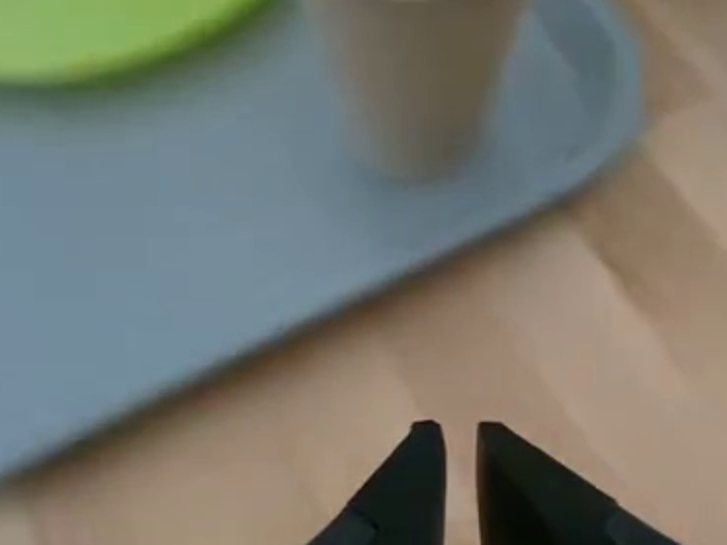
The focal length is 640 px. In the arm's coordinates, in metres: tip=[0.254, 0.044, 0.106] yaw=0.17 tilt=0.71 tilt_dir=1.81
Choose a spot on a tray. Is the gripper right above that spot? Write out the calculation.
Tray: pixel (79, 321)
Going straight down, the gripper lands at: (459, 507)
Error right in the image: about -0.140 m
Error up in the image: about 0.068 m
Image right, in the arm's axes = (cos(yaw), sin(yaw)) = (cos(0.17), sin(0.17)) = (0.986, 0.169)
Image up, in the arm's axes = (-sin(yaw), cos(yaw)) = (-0.169, 0.986)
Move = error right * image right + error up * image up = -0.140 * (0.986, 0.169) + 0.068 * (-0.169, 0.986) = (-0.150, 0.043) m
Goal = tip + move = (0.254, 0.044) + (-0.150, 0.043) = (0.104, 0.087) m
Length of the move = sqrt((-0.150)^2 + 0.043^2) = 0.156 m
Lined up (within 0.02 m)? 0.156 >= 0.02, so no
